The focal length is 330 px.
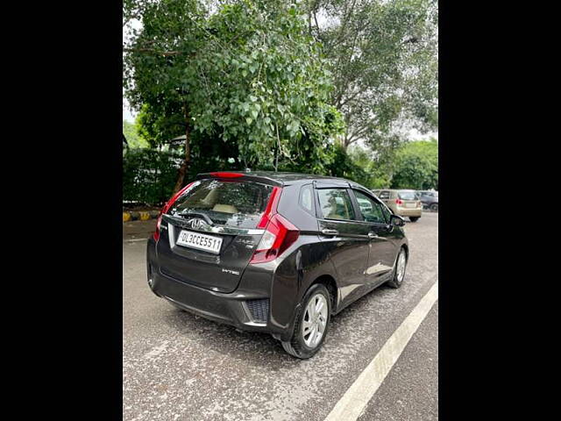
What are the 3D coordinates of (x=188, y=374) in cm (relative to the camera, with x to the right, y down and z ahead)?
(-70, 123, 249)

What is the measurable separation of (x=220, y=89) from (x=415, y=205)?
1179 cm

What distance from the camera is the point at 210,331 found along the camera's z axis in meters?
3.16

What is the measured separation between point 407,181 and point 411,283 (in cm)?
3237

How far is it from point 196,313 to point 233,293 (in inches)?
18.4

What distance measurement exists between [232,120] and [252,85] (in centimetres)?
107

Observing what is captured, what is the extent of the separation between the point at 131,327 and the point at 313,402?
75.9 inches

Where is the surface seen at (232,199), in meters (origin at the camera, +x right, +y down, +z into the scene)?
(-0.41, -0.09, 2.85)

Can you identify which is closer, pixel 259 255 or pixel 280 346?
pixel 259 255

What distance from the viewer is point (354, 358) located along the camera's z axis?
282 centimetres

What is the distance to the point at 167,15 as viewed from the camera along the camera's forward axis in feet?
20.0

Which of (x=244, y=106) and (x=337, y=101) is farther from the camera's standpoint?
(x=337, y=101)

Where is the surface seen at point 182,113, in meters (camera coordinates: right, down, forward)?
(-3.34, -3.31, 11.28)

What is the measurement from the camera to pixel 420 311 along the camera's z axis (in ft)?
12.9

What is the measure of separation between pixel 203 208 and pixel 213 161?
931 cm

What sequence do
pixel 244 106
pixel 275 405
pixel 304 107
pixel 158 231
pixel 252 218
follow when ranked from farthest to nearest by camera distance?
pixel 304 107
pixel 244 106
pixel 158 231
pixel 252 218
pixel 275 405

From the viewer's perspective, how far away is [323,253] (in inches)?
113

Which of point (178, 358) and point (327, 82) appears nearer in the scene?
point (178, 358)

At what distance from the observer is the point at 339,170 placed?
51.1ft

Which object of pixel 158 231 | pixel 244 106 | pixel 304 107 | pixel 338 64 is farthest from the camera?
pixel 338 64

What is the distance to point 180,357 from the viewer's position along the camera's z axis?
107 inches

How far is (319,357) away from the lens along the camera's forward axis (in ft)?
9.29

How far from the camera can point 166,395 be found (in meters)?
2.25
